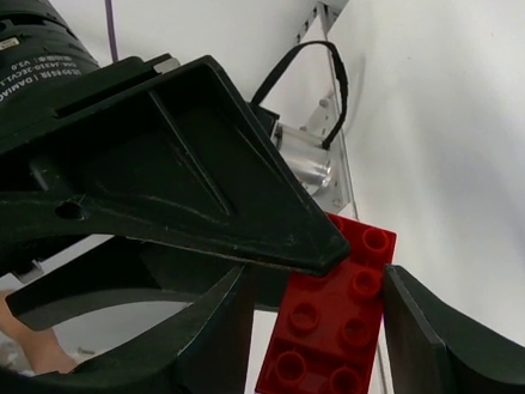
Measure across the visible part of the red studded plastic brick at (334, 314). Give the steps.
Real size: about 3.1 cm
Opposite edges: (284, 300), (379, 328)
Size in the image = sqrt((379 - 284)^2 + (328 - 300)^2) = 99 px
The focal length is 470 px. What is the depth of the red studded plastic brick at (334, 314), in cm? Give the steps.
Distance from the camera = focal length * real size / size in the image = 470 * 3.1 / 99 = 14.7 cm
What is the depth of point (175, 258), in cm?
19.2
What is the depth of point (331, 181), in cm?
60.5
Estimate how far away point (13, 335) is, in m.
0.93
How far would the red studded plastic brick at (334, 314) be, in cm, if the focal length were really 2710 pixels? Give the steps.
Distance from the camera = focal length * real size / size in the image = 2710 * 3.1 / 99 = 84.9 cm
